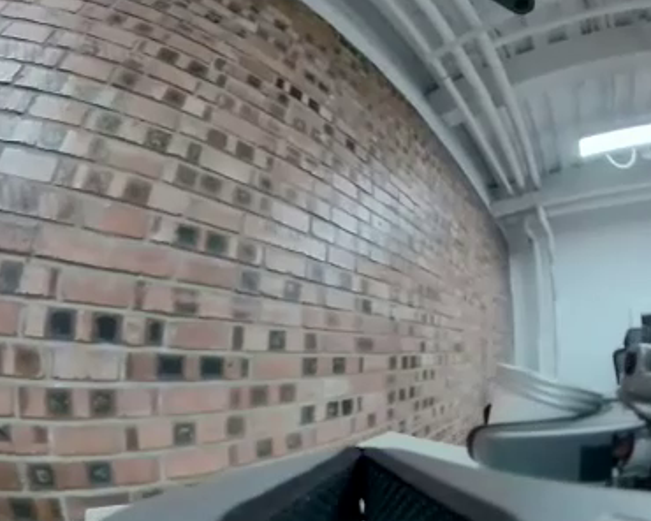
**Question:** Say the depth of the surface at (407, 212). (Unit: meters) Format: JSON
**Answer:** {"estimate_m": 1.041}

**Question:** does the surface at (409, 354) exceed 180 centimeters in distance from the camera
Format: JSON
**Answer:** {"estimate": false}

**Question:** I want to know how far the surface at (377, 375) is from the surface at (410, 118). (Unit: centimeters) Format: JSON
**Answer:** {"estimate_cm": 124.8}

